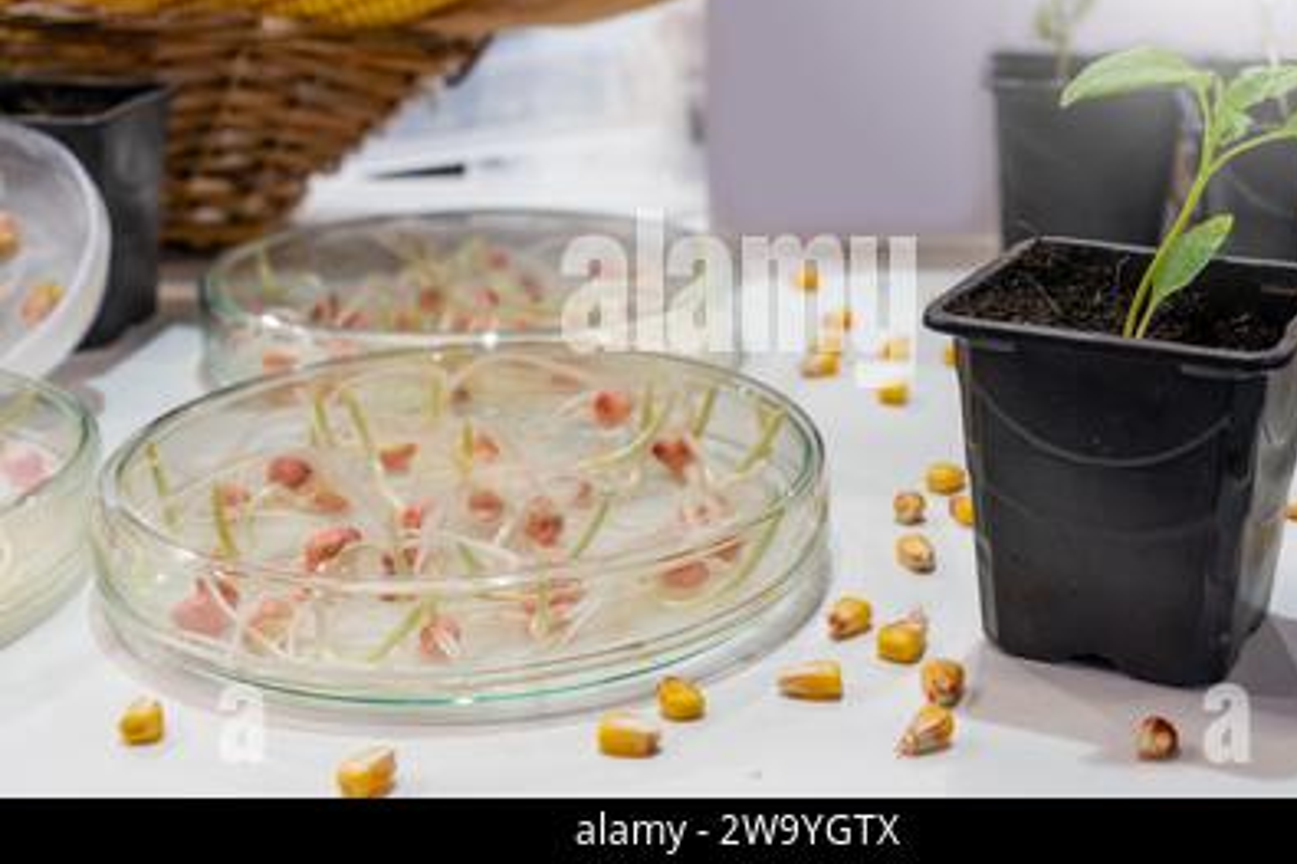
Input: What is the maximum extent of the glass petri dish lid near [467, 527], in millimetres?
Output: 154 millimetres.
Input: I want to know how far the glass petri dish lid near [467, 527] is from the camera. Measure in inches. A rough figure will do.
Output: 25 inches.
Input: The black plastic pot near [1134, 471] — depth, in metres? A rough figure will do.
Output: 0.55 metres.
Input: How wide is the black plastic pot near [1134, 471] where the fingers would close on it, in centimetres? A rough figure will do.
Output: 8 centimetres.
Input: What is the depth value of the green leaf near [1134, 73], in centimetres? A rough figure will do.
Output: 54 centimetres.
